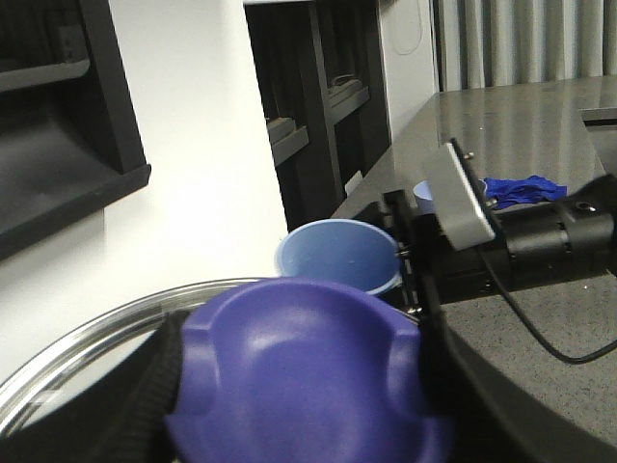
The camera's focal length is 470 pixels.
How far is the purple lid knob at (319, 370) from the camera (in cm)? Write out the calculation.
Real span ~ 4.7 cm
Opposite edges: (182, 370), (418, 370)
Span in the image = 418 - 182 = 236 px
Distance from the camera = focal length * real span / span in the image = 470 * 4.7 / 236 = 9.4 cm
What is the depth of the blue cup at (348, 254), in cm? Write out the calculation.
Real span ~ 8.4 cm
Opposite edges: (282, 240), (400, 265)
Span in the image = sqrt((400 - 282)**2 + (265 - 240)**2) = 121 px
Distance from the camera = focal length * real span / span in the image = 470 * 8.4 / 121 = 32.6 cm
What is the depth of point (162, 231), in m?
0.601
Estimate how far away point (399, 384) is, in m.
0.097
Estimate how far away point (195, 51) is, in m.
0.656
